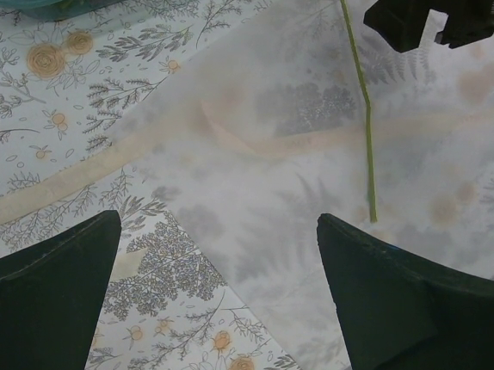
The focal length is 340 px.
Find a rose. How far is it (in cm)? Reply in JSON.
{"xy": [44, 58], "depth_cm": 36.3}
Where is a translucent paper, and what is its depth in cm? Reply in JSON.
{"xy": [260, 151], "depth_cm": 39.5}
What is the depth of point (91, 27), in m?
0.373
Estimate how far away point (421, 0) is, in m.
0.276
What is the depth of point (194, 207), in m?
0.377
